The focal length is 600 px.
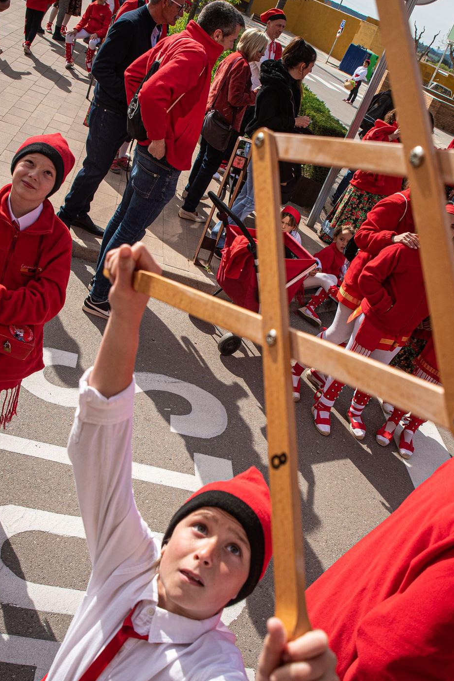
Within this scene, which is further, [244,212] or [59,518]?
[244,212]

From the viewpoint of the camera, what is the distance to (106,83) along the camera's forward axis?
5.42 meters

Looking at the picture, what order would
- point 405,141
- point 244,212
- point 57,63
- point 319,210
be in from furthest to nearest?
point 57,63, point 319,210, point 244,212, point 405,141

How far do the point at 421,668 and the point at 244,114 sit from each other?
21.0 ft

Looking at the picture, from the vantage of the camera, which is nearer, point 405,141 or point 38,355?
point 405,141

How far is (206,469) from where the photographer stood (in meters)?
4.04

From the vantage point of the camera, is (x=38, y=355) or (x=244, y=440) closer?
(x=38, y=355)

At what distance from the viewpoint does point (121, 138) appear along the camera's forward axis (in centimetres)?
567

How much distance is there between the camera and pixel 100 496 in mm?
1579

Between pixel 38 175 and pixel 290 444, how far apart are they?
2.19 m

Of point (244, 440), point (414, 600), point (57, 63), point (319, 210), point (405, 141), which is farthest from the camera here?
point (57, 63)

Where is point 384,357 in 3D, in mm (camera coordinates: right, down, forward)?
(1326, 144, 4999)

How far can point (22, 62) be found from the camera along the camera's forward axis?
1076 centimetres

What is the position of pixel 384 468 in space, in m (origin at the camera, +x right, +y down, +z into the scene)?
(1.32, 1.07, 4.95)

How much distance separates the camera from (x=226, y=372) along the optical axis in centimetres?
518

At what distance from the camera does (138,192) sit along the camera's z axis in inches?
180

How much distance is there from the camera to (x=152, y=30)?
17.9 feet

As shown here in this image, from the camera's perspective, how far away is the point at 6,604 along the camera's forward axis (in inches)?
110

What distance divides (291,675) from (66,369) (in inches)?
144

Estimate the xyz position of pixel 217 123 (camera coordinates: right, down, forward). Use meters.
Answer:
(-0.10, -2.45, 6.77)

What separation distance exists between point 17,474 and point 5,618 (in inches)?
34.4

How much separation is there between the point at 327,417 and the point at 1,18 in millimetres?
12455

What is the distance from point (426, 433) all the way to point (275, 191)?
5.16 m
